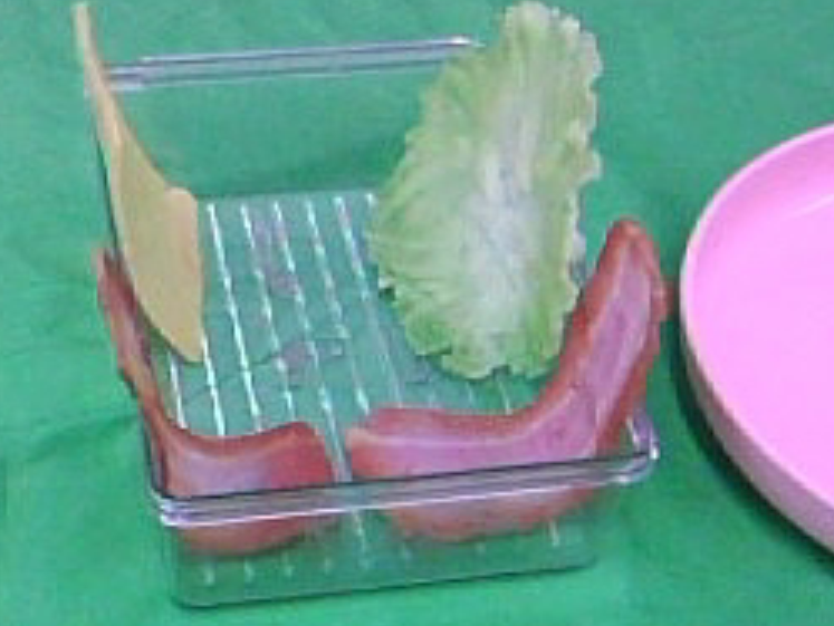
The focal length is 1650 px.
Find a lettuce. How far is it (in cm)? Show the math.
Pixel: (473, 229)
Edge pixels: (450, 369), (524, 2)
Size in pixels = √((524 − 450)² + (369 − 2)²) = 374 px
Physical size ≈ 11.0 cm
Depth = focal length × physical size / size in pixels = 1650 × 11.0 / 374 = 48.5 cm
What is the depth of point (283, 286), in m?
0.533
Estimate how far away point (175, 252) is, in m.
0.517
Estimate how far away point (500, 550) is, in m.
0.456
